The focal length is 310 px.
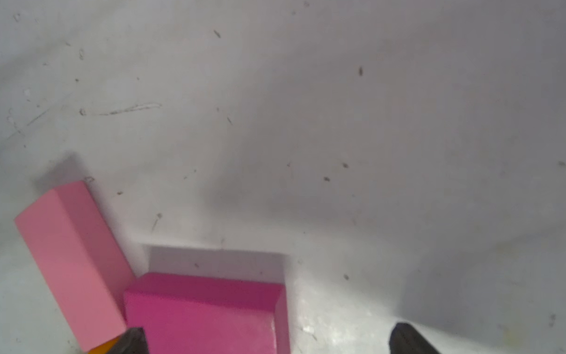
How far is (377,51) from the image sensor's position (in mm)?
95

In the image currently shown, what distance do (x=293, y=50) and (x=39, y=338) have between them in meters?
0.180

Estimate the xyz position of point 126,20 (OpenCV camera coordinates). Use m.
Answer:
(-0.059, -0.055, 0.113)

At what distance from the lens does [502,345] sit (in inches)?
4.07

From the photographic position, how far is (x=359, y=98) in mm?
99

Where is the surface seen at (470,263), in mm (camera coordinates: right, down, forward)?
(57, 24, 101)

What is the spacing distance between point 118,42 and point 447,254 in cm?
13.4

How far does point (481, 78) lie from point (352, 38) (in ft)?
0.123

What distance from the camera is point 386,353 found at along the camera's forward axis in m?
0.113

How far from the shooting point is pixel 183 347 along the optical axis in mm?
115

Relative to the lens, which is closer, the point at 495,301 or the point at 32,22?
the point at 495,301

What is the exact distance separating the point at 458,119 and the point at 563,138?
0.086 ft

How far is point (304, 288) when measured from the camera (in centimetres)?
11.6

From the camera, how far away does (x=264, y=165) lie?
110 mm

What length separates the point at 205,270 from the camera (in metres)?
0.125

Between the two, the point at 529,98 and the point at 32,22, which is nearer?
the point at 529,98

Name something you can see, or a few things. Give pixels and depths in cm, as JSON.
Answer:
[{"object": "magenta block", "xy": [207, 326], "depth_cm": 11.1}]
